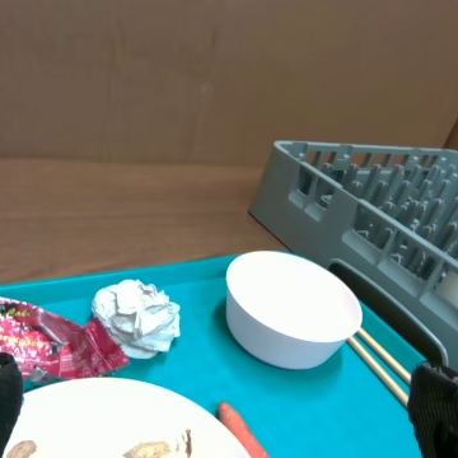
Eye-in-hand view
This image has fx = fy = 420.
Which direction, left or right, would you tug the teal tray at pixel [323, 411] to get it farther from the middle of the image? Right
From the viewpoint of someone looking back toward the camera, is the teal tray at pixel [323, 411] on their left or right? Left
